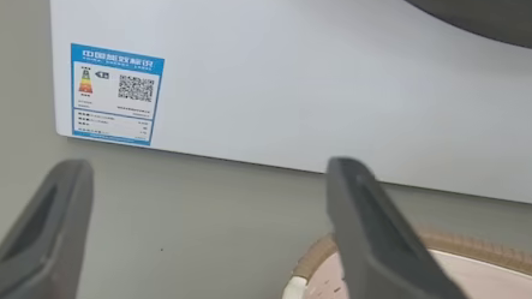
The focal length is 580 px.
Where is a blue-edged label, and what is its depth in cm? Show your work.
Position in the image: (117, 78)
Endpoints: (71, 89), (157, 101)
Apparent size = √((157 − 71)² + (101 − 89)²) = 87 px
Physical size ≈ 6.4 cm
Depth = focal length × physical size / apparent size = 580 × 6.4 / 87 = 42.7 cm
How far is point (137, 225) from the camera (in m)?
0.472
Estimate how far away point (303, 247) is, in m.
0.482
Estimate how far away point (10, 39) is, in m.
0.580
